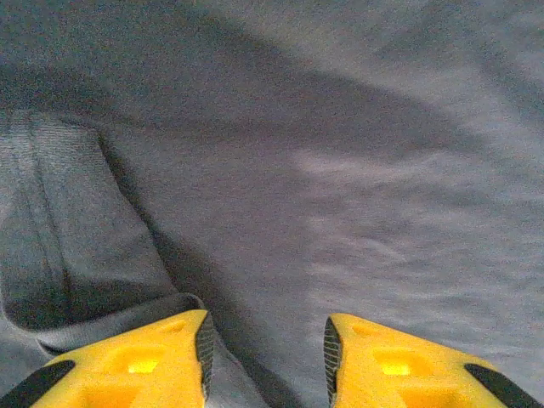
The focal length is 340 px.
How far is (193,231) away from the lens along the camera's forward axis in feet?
0.53

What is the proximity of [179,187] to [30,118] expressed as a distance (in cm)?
6.2

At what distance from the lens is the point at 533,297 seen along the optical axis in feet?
0.79

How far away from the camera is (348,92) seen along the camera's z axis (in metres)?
0.17

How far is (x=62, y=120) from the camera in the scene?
13.6 centimetres

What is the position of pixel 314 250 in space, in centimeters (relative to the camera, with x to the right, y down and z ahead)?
(2.6, 2.4, 18.3)

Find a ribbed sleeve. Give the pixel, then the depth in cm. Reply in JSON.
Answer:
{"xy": [59, 221], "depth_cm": 12.3}

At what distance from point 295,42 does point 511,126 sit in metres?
0.14

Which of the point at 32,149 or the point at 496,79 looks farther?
the point at 496,79

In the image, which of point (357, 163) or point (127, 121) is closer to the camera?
point (127, 121)

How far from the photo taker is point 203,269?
0.17m

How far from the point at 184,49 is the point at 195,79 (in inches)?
0.49

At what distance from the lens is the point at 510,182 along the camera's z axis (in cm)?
20.8

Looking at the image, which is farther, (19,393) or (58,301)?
(58,301)

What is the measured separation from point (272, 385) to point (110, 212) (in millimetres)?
141

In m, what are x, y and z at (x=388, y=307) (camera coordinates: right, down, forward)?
(0.076, 0.062, 0.207)

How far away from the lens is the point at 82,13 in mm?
129

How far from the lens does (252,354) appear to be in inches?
7.44
